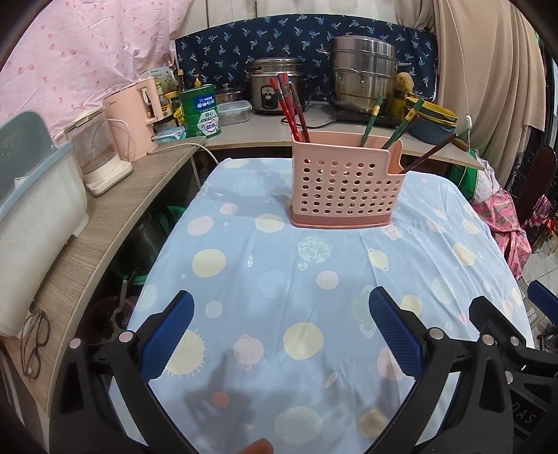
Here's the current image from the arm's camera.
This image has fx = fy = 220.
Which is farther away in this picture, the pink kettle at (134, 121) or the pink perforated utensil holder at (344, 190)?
The pink kettle

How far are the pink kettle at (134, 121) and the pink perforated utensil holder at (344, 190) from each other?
Around 24.0 in

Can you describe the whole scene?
A table with a light blue dotted cover stands in the middle of a kitchen, with a pink perforated basket at its far end. Wooden-topped counters along the left and back hold metal pots, containers and a pink jug-like appliance, with curtains and dark blue patterned fabric behind them. Black gripper parts reach in from the bottom and right of the view.

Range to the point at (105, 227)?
Around 12.2 in

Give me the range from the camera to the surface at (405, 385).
Around 6.4 in

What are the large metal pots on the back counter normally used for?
Cooking food

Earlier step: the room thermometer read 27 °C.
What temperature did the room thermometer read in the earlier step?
27 °C

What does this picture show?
It shows a kitchen area with a light blue polka-dot table, a pink perforated basket holding slender red and green items, and black gripper parts in the foreground.

